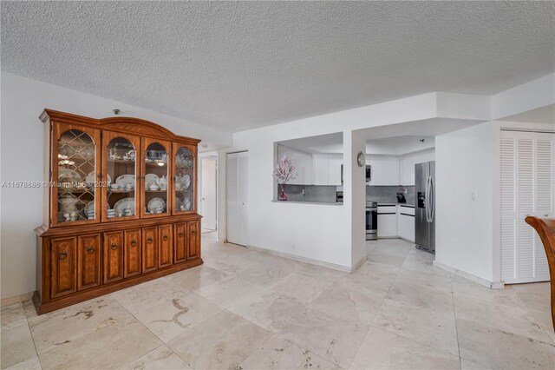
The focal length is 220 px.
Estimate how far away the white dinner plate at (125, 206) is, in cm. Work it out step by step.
Endpoints: (113, 207), (134, 207)
True span ≈ 27.6 cm
Span in pixels = 134 - 113 = 21 px
Depth = focal length × true span / span in pixels = 220 × 27.6 / 21 = 289.1 cm
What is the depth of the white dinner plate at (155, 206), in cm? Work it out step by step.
Endpoints: (146, 205), (165, 205)
True span ≈ 27.1 cm
Span in pixels = 165 - 146 = 19 px
Depth = focal length × true span / span in pixels = 220 × 27.1 / 19 = 313.8 cm
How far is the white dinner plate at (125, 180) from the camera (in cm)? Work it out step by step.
Endpoints: (115, 181), (135, 181)
True span ≈ 25.8 cm
Span in pixels = 135 - 115 = 20 px
Depth = focal length × true span / span in pixels = 220 × 25.8 / 20 = 283.8 cm
